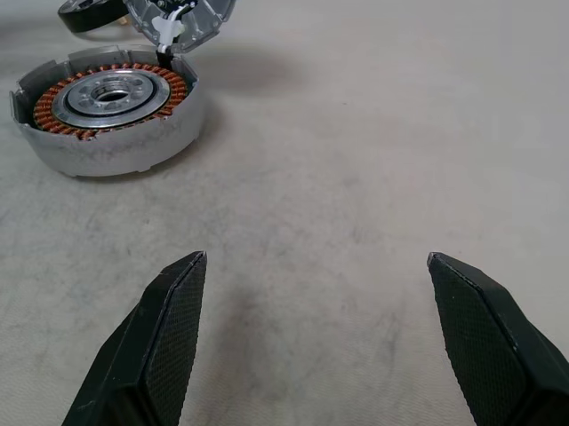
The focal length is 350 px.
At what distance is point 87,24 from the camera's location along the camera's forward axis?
0.263 meters

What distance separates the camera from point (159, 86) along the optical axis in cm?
18.8

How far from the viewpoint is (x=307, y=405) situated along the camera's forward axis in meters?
0.104

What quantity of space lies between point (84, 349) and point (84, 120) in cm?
10.8

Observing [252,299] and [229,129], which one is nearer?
[252,299]

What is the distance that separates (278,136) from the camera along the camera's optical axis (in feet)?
0.644

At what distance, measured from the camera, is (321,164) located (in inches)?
7.10

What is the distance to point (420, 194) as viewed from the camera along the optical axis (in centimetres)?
16.6

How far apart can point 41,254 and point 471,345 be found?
6.07 inches

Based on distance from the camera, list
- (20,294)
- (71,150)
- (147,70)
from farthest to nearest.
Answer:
1. (147,70)
2. (71,150)
3. (20,294)

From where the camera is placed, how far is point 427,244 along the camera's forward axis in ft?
0.478

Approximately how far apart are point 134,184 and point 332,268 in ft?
0.339

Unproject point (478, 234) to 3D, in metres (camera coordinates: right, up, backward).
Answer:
(0.085, -0.009, -0.148)

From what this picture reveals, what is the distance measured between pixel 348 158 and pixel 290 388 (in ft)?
0.386

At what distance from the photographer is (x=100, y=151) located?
16.0 cm

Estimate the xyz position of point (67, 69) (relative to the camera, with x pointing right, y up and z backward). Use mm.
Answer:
(-120, 81, -194)

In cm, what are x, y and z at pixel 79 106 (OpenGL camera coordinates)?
(-9.9, 5.3, -17.1)

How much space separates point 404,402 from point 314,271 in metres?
0.053

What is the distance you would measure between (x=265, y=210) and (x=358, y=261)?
0.154 ft

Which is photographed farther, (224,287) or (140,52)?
(140,52)

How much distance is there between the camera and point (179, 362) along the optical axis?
0.076m

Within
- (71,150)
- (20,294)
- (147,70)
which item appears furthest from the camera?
(147,70)

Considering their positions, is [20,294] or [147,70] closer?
[20,294]
